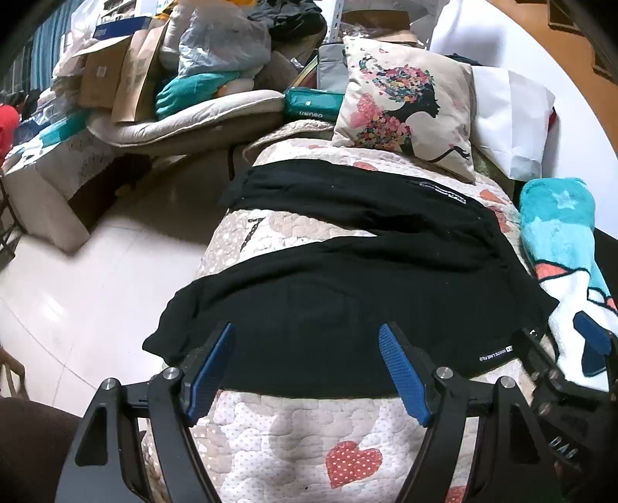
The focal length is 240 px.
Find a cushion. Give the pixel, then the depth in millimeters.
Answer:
(406, 105), 427 millimeters

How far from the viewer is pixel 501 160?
1.512 feet

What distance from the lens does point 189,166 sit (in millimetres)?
1112

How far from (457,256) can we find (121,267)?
924mm

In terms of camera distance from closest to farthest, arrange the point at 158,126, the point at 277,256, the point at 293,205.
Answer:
the point at 277,256 → the point at 293,205 → the point at 158,126

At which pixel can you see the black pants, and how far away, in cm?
(348, 271), 25.9 cm

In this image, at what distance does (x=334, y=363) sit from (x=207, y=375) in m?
0.141

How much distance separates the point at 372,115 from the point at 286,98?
23.9cm

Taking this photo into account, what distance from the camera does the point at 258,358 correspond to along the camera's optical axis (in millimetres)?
191

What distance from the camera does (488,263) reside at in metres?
0.294

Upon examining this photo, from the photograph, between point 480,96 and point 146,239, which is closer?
point 480,96

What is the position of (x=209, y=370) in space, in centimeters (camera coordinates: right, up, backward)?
(-3.7, -4.1, -7.6)

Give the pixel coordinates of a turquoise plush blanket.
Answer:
(560, 232)

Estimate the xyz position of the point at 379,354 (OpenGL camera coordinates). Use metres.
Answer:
(0.066, -0.087, -0.202)

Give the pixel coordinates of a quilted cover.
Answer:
(294, 422)

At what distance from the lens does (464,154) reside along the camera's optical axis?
1.481 ft

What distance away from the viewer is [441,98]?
1.344ft

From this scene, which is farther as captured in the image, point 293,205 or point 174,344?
point 293,205

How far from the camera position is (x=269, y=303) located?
0.228 m

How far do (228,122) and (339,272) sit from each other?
47.4 centimetres

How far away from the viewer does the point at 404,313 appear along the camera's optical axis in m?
0.233
